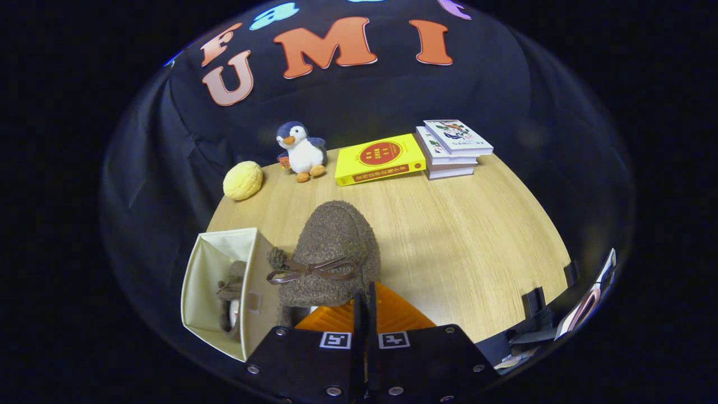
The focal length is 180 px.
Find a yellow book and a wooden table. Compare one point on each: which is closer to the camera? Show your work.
Yellow book: at (379, 159), depth ≈ 51.9 cm
Wooden table: at (471, 241), depth ≈ 35.7 cm
Compare the depths: 35.7 < 51.9
Closer to the camera: wooden table
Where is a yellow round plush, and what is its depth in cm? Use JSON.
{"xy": [243, 180], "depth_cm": 52.4}
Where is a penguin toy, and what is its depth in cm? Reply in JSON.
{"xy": [302, 150], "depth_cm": 53.7}
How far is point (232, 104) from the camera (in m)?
0.540
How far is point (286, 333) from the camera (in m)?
0.063
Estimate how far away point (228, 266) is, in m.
0.333
